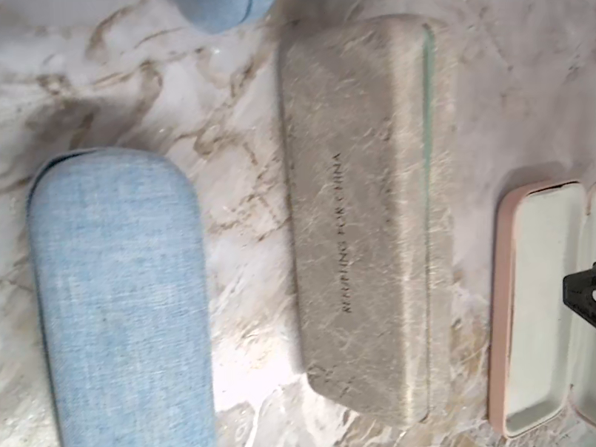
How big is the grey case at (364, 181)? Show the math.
Real size ≈ 15.8 cm
Edge pixels: (358, 411), (369, 19)
Apparent size = √((369 − 358)² + (411 − 19)²) = 392 px
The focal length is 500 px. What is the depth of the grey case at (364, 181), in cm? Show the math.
Distance = focal length × real size / apparent size = 500 × 15.8 / 392 = 20.2 cm
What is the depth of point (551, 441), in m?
0.40
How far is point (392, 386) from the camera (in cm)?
21.7
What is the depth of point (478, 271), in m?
0.31
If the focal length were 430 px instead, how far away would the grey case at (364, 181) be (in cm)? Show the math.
Distance = focal length × real size / apparent size = 430 × 15.8 / 392 = 17.3 cm
